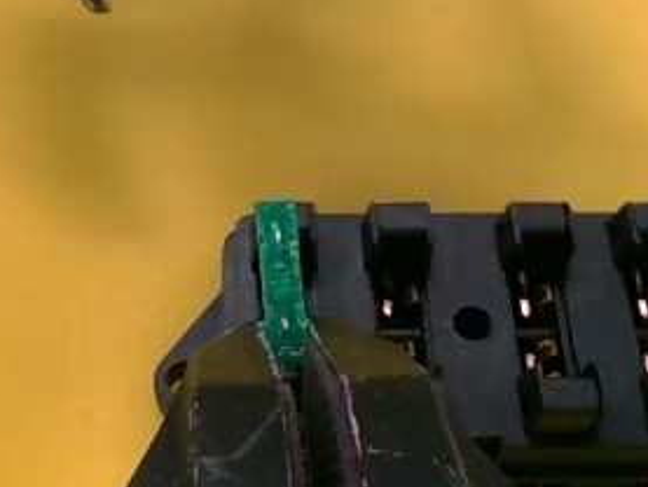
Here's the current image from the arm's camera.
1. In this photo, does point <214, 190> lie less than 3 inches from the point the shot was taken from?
No
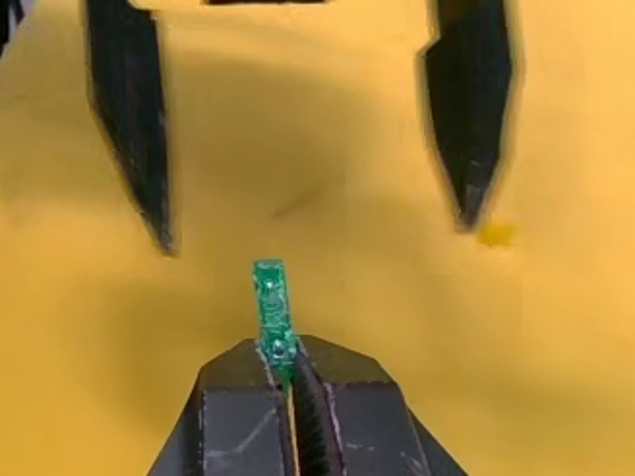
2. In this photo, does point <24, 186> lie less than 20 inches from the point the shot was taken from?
Yes
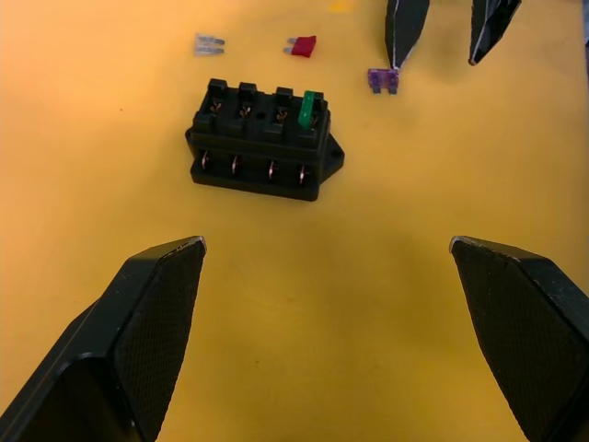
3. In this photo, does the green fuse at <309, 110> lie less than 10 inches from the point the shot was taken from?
Yes
